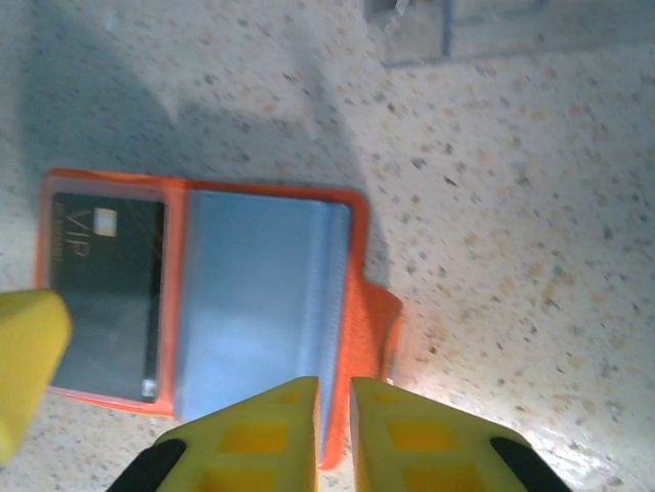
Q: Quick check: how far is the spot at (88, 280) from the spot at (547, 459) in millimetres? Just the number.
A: 183
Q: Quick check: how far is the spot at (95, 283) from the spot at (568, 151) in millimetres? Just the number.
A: 183
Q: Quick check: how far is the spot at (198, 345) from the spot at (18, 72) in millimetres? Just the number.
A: 198
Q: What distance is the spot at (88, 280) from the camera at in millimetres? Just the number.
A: 171
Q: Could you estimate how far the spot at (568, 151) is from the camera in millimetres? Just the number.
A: 113
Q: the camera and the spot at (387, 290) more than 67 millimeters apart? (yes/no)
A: Yes.
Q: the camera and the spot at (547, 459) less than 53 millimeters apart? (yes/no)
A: No.
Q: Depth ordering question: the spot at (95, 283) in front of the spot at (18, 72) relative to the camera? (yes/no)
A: Yes.
